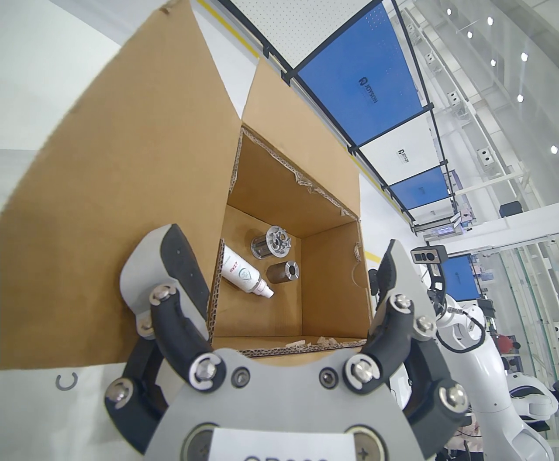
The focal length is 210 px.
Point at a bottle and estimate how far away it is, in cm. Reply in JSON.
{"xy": [237, 271], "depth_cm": 31.3}
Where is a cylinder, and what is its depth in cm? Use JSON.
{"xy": [282, 273], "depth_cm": 37.5}
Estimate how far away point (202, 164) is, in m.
0.161
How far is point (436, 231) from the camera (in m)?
5.129
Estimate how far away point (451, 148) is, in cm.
508.3
